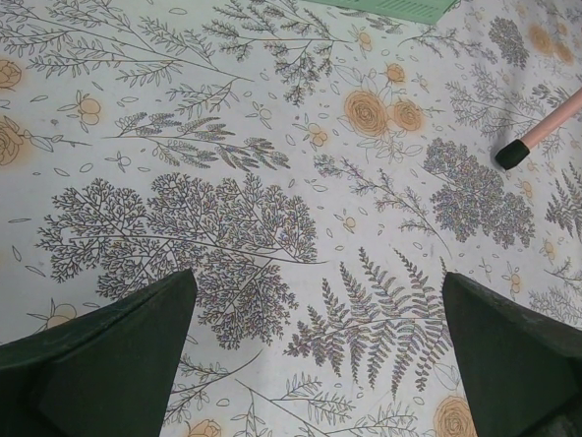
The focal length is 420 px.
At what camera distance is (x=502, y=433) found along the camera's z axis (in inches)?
3.78

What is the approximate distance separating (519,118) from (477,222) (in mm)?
142

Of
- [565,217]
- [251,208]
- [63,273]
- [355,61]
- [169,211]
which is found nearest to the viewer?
[63,273]

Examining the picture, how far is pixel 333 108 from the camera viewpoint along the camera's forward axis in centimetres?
31.8

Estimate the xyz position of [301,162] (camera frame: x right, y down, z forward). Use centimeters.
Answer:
(0.8, -3.8, 29.4)

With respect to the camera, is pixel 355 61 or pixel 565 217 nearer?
pixel 355 61

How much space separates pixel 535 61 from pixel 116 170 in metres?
0.444

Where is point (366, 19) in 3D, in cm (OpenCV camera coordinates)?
(6.5, -17.0, 36.0)

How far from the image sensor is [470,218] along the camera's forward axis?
1.124 ft

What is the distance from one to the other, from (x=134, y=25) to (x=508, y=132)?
334mm

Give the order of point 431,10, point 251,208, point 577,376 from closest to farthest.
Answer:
point 577,376
point 251,208
point 431,10

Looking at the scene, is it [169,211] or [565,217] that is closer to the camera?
[169,211]

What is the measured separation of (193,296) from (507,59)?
421 mm

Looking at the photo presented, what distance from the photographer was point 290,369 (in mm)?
250

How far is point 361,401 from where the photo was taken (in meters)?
0.261

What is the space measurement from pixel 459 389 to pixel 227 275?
0.186 metres

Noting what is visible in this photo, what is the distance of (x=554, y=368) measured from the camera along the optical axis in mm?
74

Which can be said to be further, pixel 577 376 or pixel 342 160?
pixel 342 160

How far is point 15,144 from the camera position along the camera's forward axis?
0.755 feet

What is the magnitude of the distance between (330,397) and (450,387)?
3.78 inches

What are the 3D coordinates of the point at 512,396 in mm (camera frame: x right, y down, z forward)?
(50, 40, 91)

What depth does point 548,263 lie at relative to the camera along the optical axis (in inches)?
14.38

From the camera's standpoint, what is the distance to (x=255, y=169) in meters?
0.279
